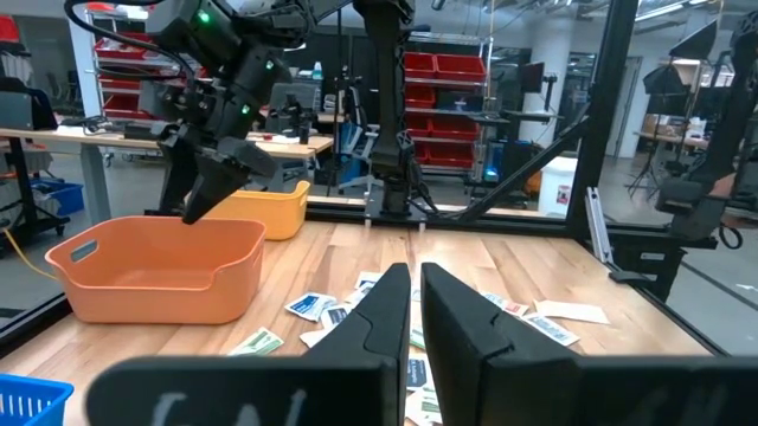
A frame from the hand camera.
how far in front of the tool tip is the blue bin at (32, 404), along the approach
Reply in plain English.
Projected onto the approach axis, the distance from the fingertips to the blue bin at (32, 404) comes to 10.0 cm.

What's the left-right and up-down distance between where the gripper is pointing and the blue bin at (32, 404)? Reply in plain English.
To point right at the blue bin at (32, 404), I need to shift 24.5 cm left and 15.0 cm down.

